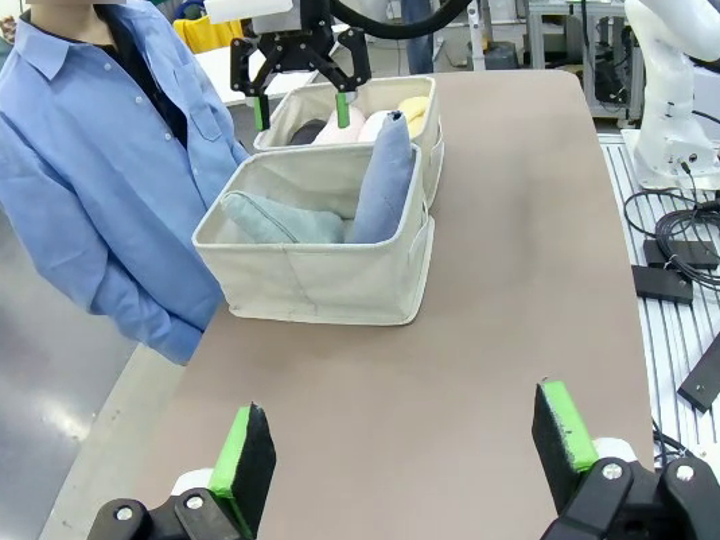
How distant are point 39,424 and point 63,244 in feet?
5.337

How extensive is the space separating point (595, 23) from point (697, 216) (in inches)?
74.41

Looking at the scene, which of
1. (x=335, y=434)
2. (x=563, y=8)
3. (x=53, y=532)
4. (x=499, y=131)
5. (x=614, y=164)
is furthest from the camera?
(x=563, y=8)

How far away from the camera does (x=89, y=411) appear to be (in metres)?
1.780

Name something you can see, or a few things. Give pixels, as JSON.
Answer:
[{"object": "yellow roll", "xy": [417, 112]}]

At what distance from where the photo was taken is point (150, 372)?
1.873m

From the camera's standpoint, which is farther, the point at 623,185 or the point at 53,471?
the point at 53,471

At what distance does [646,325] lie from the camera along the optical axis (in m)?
0.703

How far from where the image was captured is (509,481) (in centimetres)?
45.6

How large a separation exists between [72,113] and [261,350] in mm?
449

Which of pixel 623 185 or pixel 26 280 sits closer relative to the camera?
pixel 623 185

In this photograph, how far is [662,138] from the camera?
873 millimetres

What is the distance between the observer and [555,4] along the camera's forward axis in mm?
2071

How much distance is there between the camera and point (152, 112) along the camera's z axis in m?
0.729

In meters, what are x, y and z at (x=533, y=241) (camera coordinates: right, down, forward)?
(0.255, -0.041, 0.685)

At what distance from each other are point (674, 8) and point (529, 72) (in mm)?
500

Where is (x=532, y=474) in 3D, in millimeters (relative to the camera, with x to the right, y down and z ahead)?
(179, 212, 454)

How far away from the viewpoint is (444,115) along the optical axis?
98.5 centimetres
